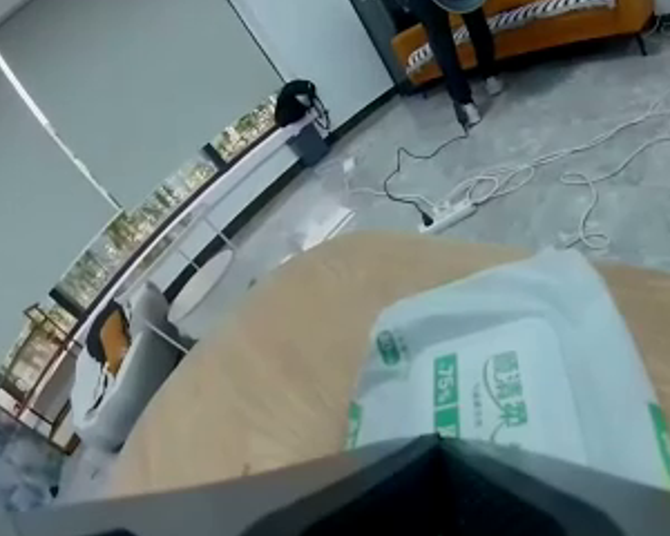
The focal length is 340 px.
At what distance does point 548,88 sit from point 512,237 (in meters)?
1.222

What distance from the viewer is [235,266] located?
65.10 inches

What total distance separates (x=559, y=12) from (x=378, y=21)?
1.697 m

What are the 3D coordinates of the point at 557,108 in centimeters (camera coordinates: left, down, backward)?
(-96.5, -76.2, -122.1)

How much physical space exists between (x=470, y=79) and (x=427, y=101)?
422mm

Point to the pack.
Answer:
(519, 358)

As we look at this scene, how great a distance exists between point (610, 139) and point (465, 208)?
1.924 feet

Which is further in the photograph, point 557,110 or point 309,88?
point 309,88

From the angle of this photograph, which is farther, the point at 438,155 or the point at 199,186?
the point at 199,186

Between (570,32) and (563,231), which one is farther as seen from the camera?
(570,32)

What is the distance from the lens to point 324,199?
2131mm

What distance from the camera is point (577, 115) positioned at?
1.081 m

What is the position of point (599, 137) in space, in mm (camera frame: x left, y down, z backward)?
(-903, -491, -899)

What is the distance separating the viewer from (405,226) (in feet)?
4.201

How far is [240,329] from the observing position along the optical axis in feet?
1.253

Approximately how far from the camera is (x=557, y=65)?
62.52 inches

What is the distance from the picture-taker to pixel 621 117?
89.2cm

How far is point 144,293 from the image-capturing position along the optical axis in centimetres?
174.0
